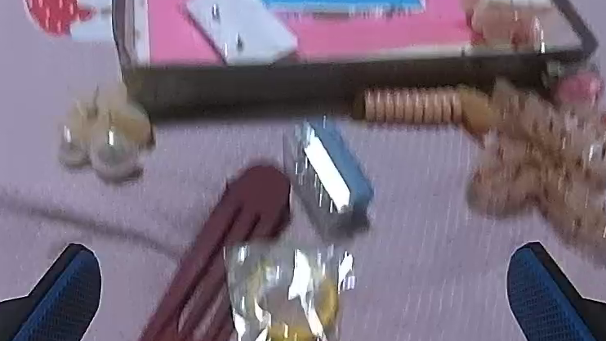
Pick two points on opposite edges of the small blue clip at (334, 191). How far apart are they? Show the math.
Actual size ≈ 5.6 cm
Opposite edges: (300, 126), (356, 232)
Size in pixels = √((356 - 300)² + (232 - 126)²) = 120 px
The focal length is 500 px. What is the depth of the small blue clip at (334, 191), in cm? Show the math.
Distance = focal length · actual size / size in pixels = 500 · 5.6 / 120 = 23.3 cm
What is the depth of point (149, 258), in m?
0.202
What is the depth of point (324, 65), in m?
0.243
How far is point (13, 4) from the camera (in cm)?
27.1
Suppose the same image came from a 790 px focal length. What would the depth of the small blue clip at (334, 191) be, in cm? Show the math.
Distance = focal length · actual size / size in pixels = 790 · 5.6 / 120 = 36.9 cm
